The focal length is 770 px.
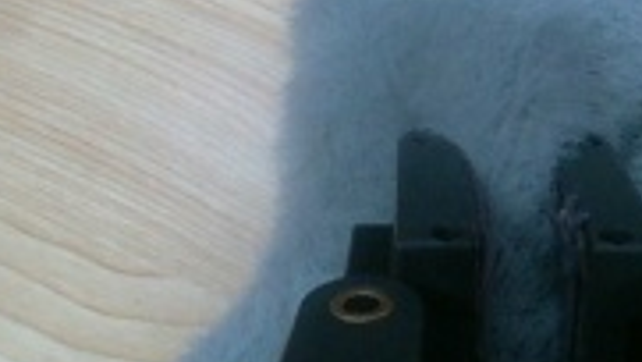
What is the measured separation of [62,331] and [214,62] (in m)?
0.077

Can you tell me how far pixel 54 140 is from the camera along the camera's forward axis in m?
0.207

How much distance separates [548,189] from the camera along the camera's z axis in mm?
97

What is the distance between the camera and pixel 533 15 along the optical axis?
123mm

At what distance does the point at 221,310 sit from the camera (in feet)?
0.584

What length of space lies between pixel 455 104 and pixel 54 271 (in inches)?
4.54

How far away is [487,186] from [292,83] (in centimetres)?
10.6

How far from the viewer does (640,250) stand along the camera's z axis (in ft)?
0.240

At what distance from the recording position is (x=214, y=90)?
8.08 inches

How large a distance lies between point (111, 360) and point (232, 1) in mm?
100

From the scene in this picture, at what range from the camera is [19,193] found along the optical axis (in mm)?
202

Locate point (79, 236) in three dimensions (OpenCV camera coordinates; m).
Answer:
(-0.056, 0.013, 0.193)

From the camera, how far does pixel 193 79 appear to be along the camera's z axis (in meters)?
0.208

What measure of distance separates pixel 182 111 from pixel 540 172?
0.405 feet

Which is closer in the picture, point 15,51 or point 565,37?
point 565,37

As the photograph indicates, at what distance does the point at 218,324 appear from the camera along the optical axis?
0.176 metres

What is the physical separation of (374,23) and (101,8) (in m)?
0.106

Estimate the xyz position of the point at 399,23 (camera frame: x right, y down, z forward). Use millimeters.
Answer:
(15, -30, 143)

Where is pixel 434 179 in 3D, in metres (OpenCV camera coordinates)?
(0.014, 0.000, 0.092)
